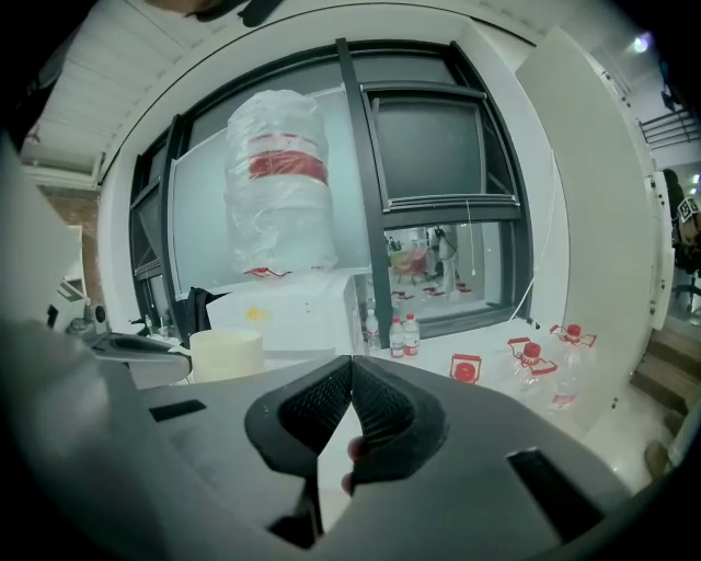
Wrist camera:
The camera is separated from the dispenser at pixel [291, 312] by 24 cm.
Judging by eye, the surface at [375, 306] is 80 cm from the camera.
The camera's distance to the surface at [278, 139] comes out to 24 cm.
Relative to the camera, the surface at [263, 158] sits at a depth of 24 cm.
In this image, the depth of the surface at [455, 237] is roughly 87 cm.
